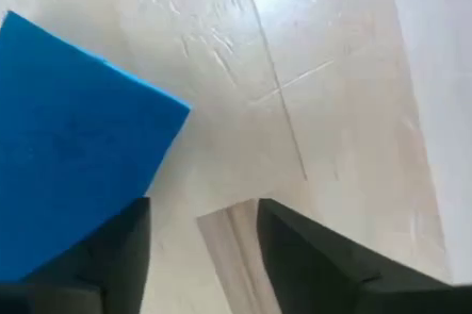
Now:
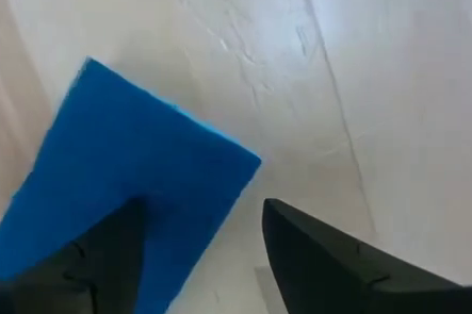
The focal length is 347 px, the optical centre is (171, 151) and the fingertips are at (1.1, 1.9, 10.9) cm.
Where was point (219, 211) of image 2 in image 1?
[153, 160]
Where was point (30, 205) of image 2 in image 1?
out of view
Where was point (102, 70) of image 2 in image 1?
[26, 25]
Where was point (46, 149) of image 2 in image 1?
out of view
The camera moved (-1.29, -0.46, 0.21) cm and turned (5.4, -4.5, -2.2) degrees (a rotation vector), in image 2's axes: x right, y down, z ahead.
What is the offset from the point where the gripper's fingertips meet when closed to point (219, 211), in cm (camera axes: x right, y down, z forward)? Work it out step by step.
In image 1: (153, 160)
Lens distortion: small
Corrected for the turn = (153, 160) rotated by (-5.4, 4.5, 2.2) degrees = (179, 193)
Parallax in x = 179 − 219 = -40 px
Pixels from centre = 179 − 171 = 8 px
Depth = (focal length × move right − pixels from centre × move ahead) ÷ parallax = (347 × (-1.29) − 8 × 0.21) ÷ (-40) = (-447.63 − 1.68) ÷ (-40) = -449.31 ÷ (-40) = 11.2 cm
Right of the camera = (x − centre x) × depth ÷ focal length = (219 − 171) × 11.2 ÷ 347 = 1.5 cm
Down from the camera = (y − centre y) × depth ÷ focal length = (211 − 151) × 11.2 ÷ 347 = 1.9 cm
Offset = (right, down, depth) − fingertips = (1.5, 1.9, 11.2) − (1.1, 1.9, 10.9) = (0.4, 0.0, 0.3) cm
Would closing now pinch that exact spot? yes
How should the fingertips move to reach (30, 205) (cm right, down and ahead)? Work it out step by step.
In image 1: out of view, so can't triangulate
Depth ≈ 11.1 cm
Right of the camera = (x − centre x) × depth ÷ focal length = (30 − 171) × 11.1 ÷ 347 = -4.5 cm
Down from the camera = (y − centre y) × depth ÷ focal length = (205 − 151) × 11.1 ÷ 347 = 1.7 cm
Offset = (right, down, depth) − fingertips = (-4.5, 1.7, 11.1) − (1.1, 1.9, 10.9) = (-5.6, -0.2, 0.2) cm
Would closing now pinch that exact spot? no
